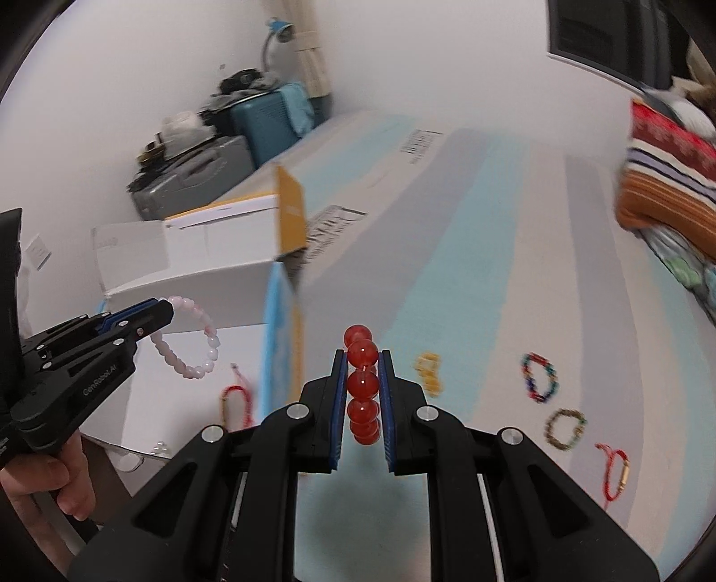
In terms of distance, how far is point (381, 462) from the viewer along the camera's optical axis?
0.861 feet

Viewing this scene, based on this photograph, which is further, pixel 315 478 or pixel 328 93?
pixel 328 93

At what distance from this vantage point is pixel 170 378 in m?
0.34

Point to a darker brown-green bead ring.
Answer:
(565,429)

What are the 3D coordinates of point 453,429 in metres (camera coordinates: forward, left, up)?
(0.065, -0.024, -0.037)

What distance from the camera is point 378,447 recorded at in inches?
10.82

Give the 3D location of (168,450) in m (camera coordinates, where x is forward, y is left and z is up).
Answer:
(0.264, 0.274, -0.221)

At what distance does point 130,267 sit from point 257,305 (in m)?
0.30

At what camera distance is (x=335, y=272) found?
1.548ft

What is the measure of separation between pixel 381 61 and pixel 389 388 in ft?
4.17

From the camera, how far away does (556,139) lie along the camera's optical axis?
0.76m

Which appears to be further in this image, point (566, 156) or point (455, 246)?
point (566, 156)

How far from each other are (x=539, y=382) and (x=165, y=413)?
0.53 metres

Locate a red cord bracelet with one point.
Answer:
(235, 402)

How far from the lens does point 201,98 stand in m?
0.80

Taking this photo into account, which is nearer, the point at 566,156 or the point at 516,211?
the point at 516,211

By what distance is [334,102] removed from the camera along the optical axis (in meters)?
1.11

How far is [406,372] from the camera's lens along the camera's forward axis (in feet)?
1.10

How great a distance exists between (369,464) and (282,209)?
324mm
